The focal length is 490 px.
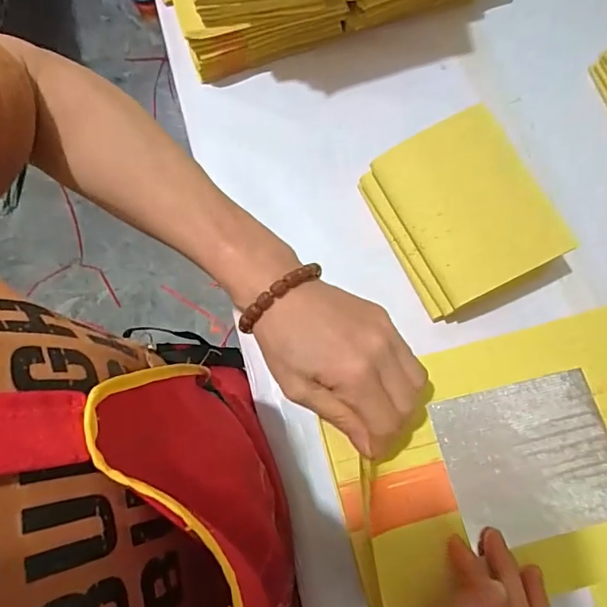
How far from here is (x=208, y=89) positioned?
0.546 m

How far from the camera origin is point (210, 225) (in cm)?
28.4

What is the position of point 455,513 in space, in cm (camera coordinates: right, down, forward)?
(9.2, 12.6, 29.7)

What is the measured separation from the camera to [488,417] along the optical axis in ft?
1.037

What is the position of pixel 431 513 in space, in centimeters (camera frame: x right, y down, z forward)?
(7.7, 12.7, 29.8)

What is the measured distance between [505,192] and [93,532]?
14.89 inches

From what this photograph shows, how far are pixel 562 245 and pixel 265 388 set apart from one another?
27.3cm

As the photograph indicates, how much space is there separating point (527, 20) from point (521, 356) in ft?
1.820

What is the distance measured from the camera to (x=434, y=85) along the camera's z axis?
1.738ft

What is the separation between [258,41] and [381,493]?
0.445 meters

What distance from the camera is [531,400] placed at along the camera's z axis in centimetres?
31.7

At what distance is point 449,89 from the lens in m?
0.531

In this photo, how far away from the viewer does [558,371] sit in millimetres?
322

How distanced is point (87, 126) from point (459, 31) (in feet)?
1.525

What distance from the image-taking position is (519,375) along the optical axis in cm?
32.4

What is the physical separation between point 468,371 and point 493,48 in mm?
571

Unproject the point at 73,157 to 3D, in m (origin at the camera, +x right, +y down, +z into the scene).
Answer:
(-0.131, -0.083, 0.283)

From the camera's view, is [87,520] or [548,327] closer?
[87,520]

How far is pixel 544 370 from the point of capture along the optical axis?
32.3cm

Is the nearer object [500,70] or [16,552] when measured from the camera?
[16,552]

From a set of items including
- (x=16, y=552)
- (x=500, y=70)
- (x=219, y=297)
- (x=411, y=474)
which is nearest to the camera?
(x=16, y=552)

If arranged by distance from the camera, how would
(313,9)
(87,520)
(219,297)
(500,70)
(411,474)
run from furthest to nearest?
1. (219,297)
2. (500,70)
3. (313,9)
4. (411,474)
5. (87,520)

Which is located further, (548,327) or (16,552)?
(548,327)
